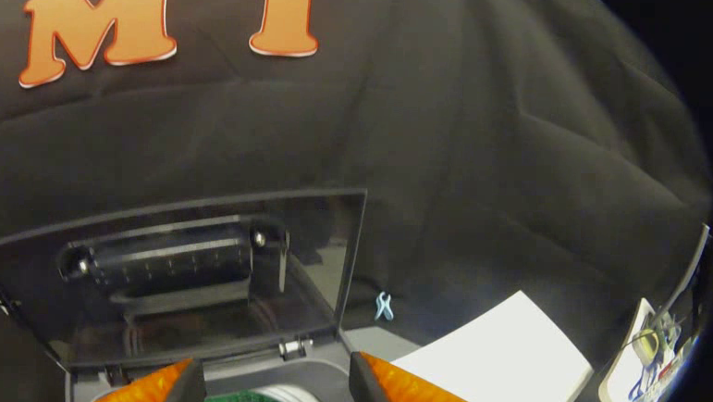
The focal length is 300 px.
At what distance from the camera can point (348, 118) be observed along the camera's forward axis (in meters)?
0.784

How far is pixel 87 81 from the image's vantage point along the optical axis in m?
0.381

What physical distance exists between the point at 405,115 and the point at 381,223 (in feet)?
1.365

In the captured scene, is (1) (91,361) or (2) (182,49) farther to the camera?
(2) (182,49)

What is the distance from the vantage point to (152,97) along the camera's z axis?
49.8 centimetres

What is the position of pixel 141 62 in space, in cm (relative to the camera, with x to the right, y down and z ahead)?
(-41.5, -36.6, 44.0)

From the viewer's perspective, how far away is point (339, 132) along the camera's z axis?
2.613ft

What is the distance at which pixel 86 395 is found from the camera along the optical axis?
167 mm

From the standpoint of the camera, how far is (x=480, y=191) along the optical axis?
0.957 m

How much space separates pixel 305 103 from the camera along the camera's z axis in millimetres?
707

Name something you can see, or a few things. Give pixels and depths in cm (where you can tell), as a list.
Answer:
- small grey top-loading washing machine (325, 381)
- tiny pale blue clip (384, 305): 120.6 cm
- small printed card (645, 371)

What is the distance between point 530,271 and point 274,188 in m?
0.994

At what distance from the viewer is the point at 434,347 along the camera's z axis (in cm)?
52.9

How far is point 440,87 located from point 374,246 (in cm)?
66.5

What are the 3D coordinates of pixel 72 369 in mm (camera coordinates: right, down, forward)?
(-353, 245, 183)

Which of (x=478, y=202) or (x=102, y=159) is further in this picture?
(x=478, y=202)

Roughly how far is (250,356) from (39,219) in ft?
2.306

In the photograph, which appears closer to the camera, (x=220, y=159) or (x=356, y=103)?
(x=220, y=159)
